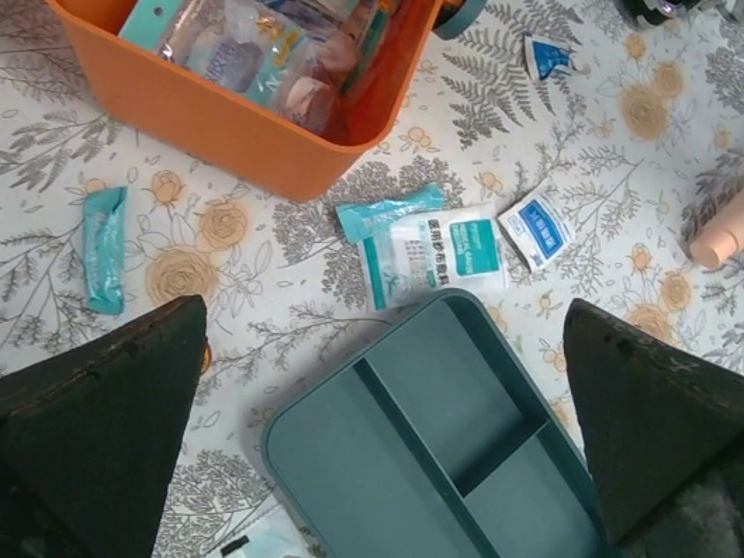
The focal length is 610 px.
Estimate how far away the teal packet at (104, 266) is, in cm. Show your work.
Physical size ≈ 6.9 cm
Edges: (104, 190), (104, 314)
Size in pixels = 314 − 190 = 124 px
Distance from the camera = focal length × physical size / size in pixels = 610 × 6.9 / 124 = 33.9 cm
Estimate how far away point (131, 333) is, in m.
0.114
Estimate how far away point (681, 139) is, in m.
0.484
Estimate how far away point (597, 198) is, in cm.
44.9
